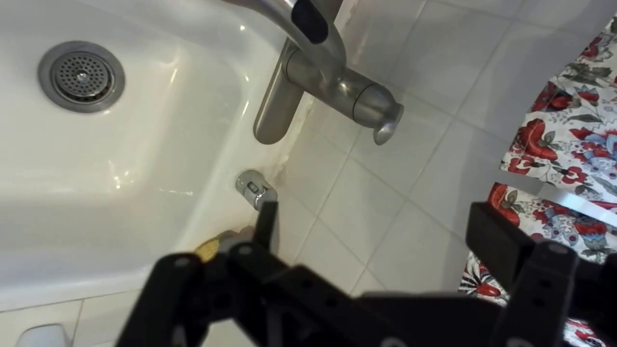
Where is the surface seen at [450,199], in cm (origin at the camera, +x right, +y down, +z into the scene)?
(16.1, 2.9, 40.3)

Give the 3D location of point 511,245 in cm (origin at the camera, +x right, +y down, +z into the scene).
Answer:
(7.2, 2.6, 12.7)

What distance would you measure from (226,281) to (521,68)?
37.1 cm

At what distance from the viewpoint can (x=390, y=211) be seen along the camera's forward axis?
460 millimetres

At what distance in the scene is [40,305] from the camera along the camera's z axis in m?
0.48

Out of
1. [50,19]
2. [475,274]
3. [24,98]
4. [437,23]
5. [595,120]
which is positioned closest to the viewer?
[595,120]

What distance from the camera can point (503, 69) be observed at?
369mm

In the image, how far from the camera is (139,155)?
0.66 metres

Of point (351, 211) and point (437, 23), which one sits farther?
point (351, 211)

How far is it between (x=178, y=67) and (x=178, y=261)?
0.57 meters

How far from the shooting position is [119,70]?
56.5 centimetres

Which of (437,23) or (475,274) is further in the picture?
(437,23)

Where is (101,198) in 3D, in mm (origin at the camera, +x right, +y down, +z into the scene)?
(-377, 45, 644)

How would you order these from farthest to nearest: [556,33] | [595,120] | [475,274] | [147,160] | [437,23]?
1. [147,160]
2. [437,23]
3. [556,33]
4. [475,274]
5. [595,120]

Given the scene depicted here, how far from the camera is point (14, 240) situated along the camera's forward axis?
51.4cm

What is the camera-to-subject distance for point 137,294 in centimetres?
57.4

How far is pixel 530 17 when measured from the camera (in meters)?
0.35

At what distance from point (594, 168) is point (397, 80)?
10.18 inches

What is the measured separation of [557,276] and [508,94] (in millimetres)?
323

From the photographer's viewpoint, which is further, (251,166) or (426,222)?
(251,166)

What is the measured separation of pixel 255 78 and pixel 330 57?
0.674 ft

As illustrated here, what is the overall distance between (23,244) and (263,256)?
1.888 feet

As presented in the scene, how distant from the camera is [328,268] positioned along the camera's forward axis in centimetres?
53.0
